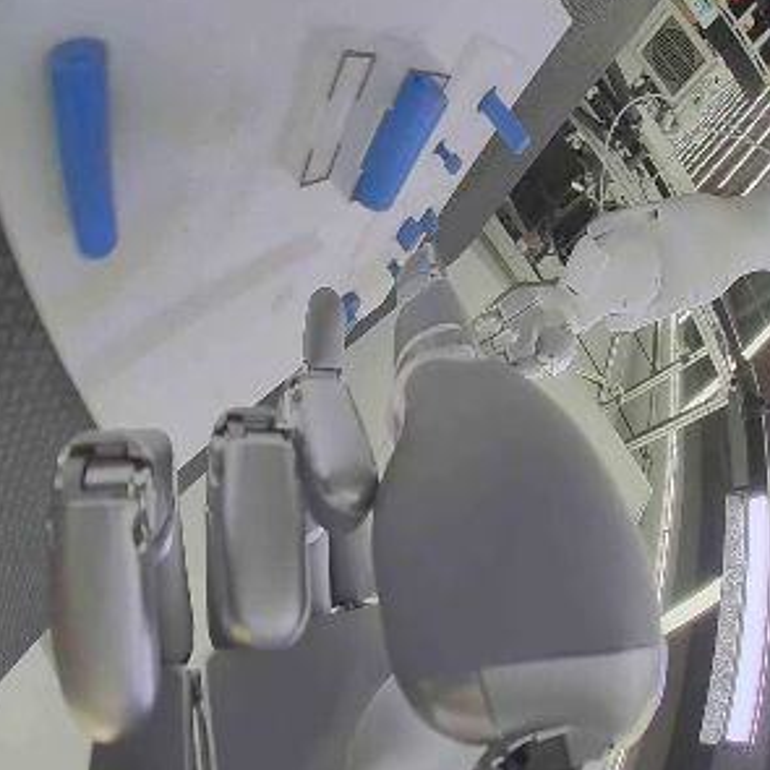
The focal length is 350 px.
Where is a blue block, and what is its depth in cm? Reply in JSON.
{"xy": [398, 134], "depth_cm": 15.0}
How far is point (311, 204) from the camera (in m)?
0.19
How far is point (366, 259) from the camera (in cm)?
32.8
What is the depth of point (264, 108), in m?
0.11
